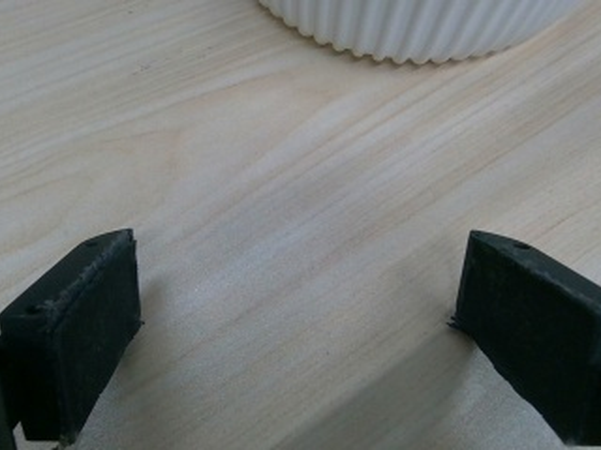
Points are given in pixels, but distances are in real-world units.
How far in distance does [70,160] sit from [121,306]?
73mm

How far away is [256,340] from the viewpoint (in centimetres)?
10.6

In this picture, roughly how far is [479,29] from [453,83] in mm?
20

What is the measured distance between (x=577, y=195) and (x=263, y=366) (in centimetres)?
10.9

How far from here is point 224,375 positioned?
0.333 feet

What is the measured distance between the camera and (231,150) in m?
0.13

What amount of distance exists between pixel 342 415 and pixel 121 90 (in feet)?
0.42

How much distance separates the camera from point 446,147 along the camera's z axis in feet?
0.46

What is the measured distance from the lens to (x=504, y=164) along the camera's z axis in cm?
13.7

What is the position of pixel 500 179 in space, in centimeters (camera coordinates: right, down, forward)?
(6.3, -1.5, 13.4)

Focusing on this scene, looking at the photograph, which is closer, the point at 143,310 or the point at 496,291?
the point at 496,291

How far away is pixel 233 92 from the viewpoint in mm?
144

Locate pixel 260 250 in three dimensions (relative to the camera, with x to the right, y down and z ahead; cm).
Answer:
(-1.2, 0.7, 11.8)

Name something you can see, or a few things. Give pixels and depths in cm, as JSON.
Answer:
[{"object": "white basket", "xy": [419, 27], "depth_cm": 13.4}]

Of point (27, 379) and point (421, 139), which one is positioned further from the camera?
point (421, 139)

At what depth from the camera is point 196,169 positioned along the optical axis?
12.9 centimetres

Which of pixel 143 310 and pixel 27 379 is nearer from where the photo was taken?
pixel 27 379

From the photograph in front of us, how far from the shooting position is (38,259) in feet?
0.36
